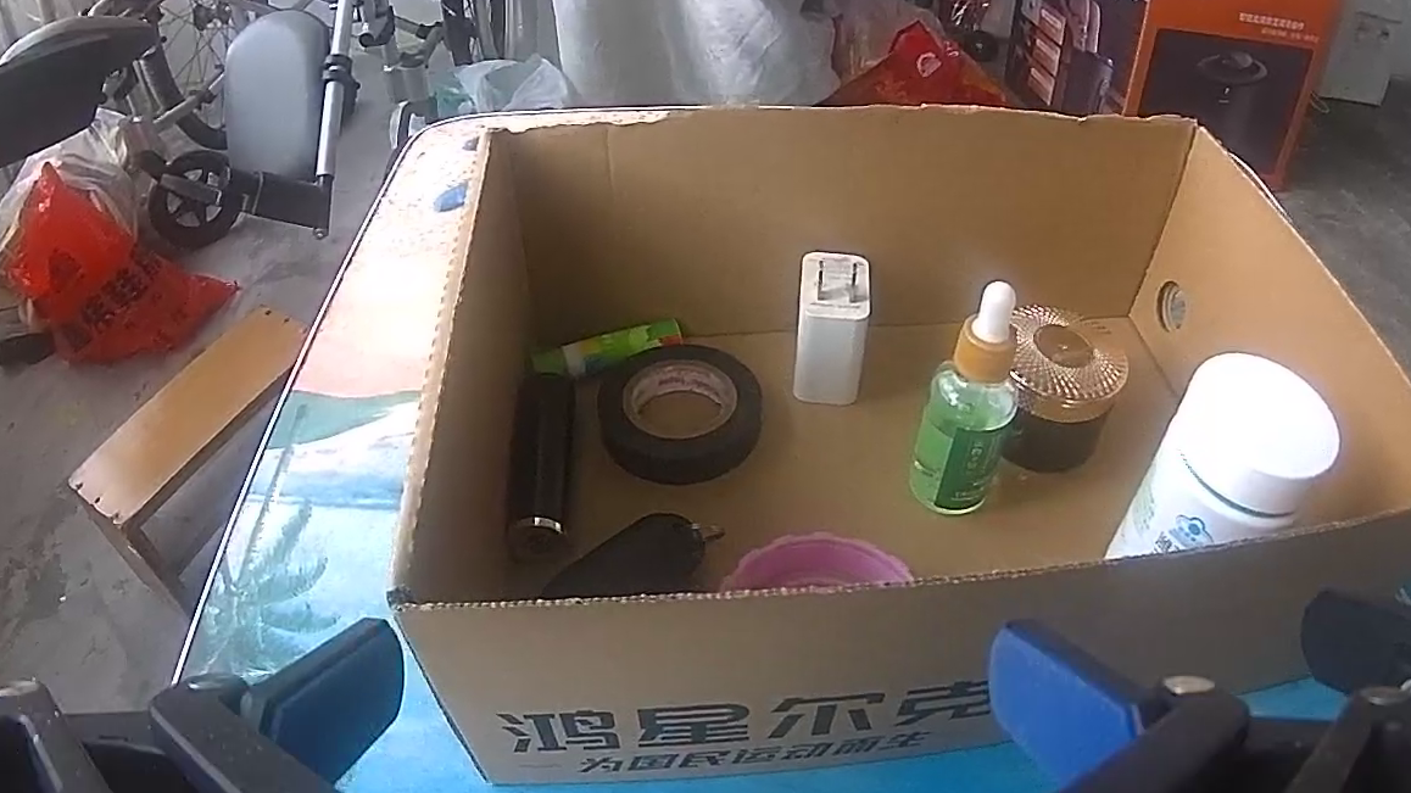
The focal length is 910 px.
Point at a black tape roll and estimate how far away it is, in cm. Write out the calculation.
Pixel: (679, 412)
Opposite edges: (597, 414), (763, 414)
Size in pixels = 763 − 597 = 166 px
Actual size ≈ 6.7 cm
Depth = focal length × actual size ÷ size in pixels = 910 × 6.7 ÷ 166 = 36.7 cm
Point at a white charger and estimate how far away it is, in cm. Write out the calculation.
Pixel: (830, 329)
Opposite edges: (828, 405), (838, 253)
Size in pixels = √((838 − 828)² + (405 − 253)²) = 152 px
Actual size ≈ 6.5 cm
Depth = focal length × actual size ÷ size in pixels = 910 × 6.5 ÷ 152 = 38.9 cm
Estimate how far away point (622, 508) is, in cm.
35.2
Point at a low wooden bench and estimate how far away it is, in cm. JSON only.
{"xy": [191, 424], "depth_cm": 78.1}
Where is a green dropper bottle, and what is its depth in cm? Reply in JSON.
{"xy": [963, 418], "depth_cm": 31.7}
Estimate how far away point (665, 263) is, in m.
0.39
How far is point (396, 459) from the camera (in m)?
0.36
